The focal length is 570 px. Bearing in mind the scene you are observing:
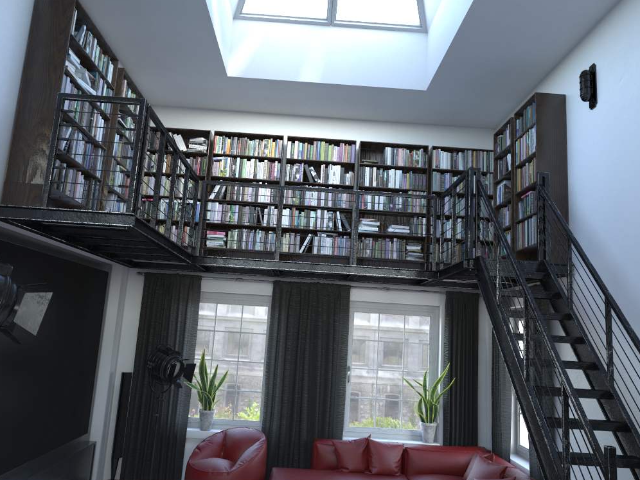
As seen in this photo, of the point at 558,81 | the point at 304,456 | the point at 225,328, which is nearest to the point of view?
the point at 558,81

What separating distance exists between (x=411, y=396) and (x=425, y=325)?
87 centimetres

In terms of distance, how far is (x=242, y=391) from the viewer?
22.6 ft

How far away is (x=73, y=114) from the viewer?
4.36 m

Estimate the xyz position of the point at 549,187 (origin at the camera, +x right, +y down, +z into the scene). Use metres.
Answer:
(2.07, -0.48, 5.13)

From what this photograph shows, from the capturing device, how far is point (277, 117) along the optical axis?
731cm

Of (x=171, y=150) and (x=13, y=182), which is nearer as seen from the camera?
(x=13, y=182)

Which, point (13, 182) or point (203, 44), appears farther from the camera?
point (203, 44)

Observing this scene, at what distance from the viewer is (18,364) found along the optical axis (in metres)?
4.63

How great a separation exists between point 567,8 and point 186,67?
379 centimetres

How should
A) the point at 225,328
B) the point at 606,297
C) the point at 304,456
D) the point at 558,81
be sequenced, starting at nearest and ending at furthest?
the point at 606,297 → the point at 558,81 → the point at 304,456 → the point at 225,328

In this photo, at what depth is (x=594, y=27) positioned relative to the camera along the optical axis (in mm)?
4852

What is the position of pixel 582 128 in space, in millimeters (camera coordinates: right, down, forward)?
(2311, -979, 4977)

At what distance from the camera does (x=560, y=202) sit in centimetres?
517

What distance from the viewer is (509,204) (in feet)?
19.6

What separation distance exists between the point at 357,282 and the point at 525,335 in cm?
331

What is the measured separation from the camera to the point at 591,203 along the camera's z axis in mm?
4757

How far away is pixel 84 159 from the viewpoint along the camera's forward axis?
469 centimetres

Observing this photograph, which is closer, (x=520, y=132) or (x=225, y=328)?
(x=520, y=132)

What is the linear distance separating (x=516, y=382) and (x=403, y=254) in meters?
2.99

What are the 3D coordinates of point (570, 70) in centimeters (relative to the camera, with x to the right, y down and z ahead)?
(234, -159, 527)

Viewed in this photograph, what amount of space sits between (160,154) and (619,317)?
140 inches

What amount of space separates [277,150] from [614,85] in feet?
12.5
